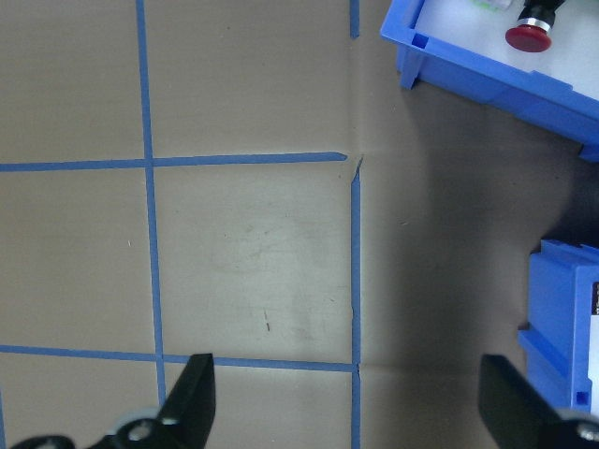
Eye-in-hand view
In camera coordinates, pixel [385, 269] has a depth of forty-seven centimetres.
The estimated depth of pixel [49, 341] from the camera is fifty-six centimetres.
The distance from the camera to pixel [315, 152] is forty-seven centimetres.
Pixel [134, 87] and pixel [49, 341] sit about thirty-four centimetres from each other.
Measured point to point, pixel [523, 250] and pixel [385, 269] are fourteen centimetres apart.
The distance from the camera to pixel [134, 87] is fifty centimetres.
